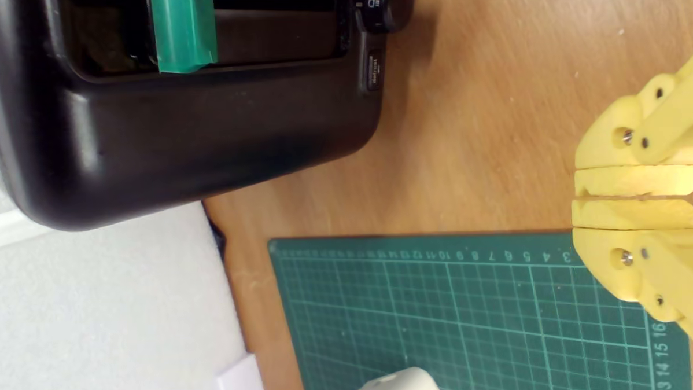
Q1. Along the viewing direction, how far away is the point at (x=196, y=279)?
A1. 63.3cm

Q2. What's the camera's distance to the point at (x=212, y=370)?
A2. 63.9cm

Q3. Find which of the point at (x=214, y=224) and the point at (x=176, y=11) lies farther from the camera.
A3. the point at (x=214, y=224)

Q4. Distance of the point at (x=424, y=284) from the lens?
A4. 41.8cm

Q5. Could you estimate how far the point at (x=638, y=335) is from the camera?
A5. 30.4cm

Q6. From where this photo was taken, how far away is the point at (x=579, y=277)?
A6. 32.2cm

